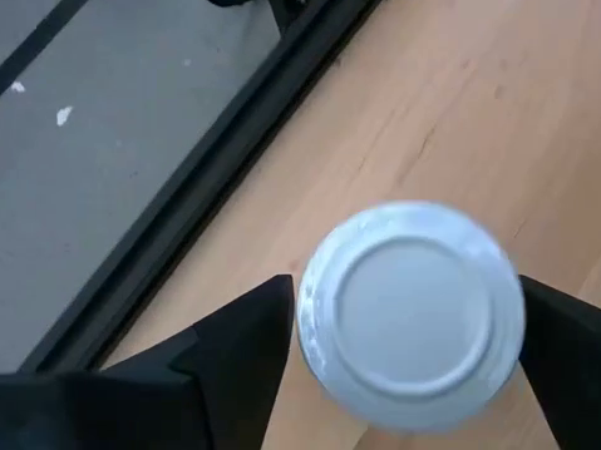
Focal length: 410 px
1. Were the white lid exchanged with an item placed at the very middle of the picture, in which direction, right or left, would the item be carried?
Right
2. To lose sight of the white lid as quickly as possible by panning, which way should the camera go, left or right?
Left
